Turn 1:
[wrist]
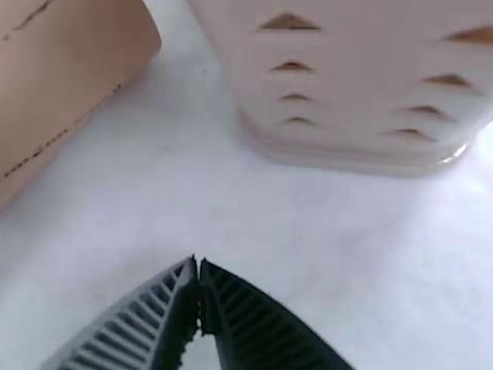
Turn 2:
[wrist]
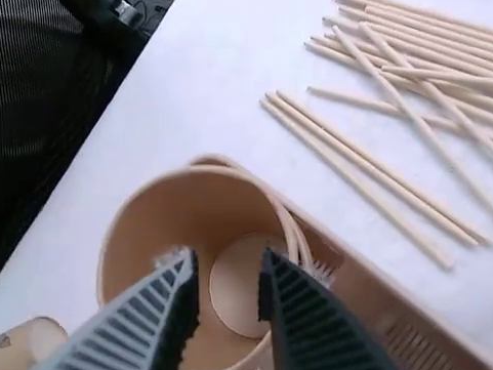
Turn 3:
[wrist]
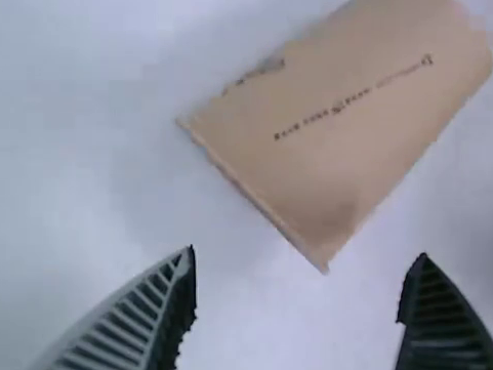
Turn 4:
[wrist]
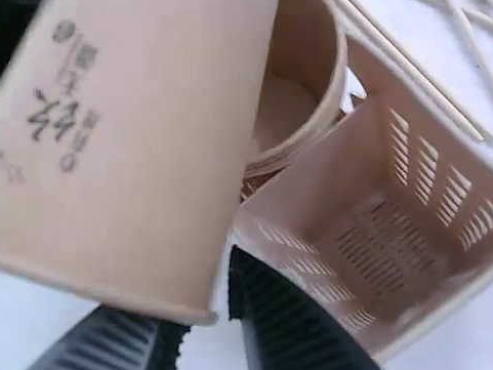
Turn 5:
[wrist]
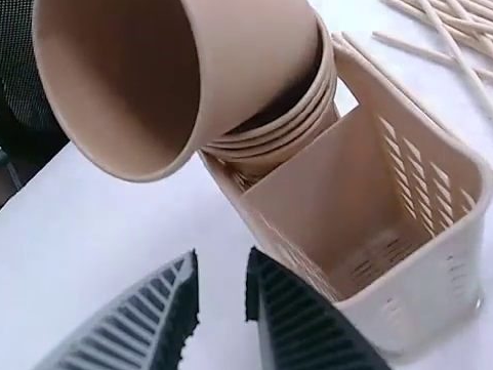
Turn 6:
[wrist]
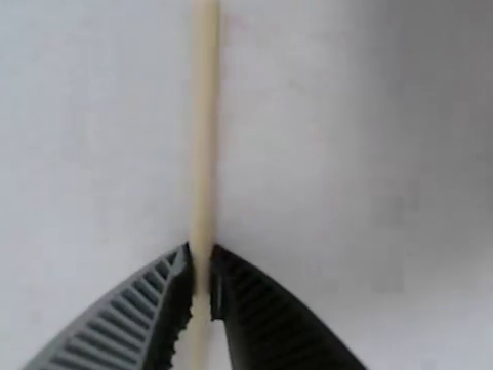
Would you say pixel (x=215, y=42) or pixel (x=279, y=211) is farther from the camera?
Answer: Pixel (x=279, y=211).
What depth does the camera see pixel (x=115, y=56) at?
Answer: 12.0 cm.
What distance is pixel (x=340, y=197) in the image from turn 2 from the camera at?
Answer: 31.2 cm.
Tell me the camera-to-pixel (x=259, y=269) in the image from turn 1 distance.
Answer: 17.8 cm.
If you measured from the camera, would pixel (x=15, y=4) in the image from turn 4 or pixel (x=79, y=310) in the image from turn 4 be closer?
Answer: Pixel (x=79, y=310) in the image from turn 4.
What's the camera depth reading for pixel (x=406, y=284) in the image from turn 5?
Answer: 15.4 cm.
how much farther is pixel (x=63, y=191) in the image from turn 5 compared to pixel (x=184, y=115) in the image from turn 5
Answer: 24.1 cm.
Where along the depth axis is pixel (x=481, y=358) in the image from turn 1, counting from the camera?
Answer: 16.3 cm.
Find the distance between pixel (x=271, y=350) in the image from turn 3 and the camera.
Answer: 20.5 cm.
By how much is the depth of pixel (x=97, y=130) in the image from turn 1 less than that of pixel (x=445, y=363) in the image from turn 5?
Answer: 7.4 cm.
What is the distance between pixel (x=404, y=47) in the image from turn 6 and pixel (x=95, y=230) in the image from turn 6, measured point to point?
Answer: 10.3 cm.
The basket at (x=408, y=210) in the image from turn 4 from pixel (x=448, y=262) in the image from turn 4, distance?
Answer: 3.4 cm.
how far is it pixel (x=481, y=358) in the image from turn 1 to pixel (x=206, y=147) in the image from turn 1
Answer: 12.2 cm.
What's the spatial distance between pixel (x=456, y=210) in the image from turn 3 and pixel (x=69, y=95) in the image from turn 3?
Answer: 15.7 cm.
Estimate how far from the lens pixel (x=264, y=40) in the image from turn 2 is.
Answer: 35.5 cm.
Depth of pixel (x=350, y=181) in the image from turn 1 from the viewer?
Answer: 18.2 cm.
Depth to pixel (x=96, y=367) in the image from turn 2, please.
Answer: 8.5 cm.
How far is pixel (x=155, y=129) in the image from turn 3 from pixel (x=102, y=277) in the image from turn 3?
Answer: 6.8 cm.
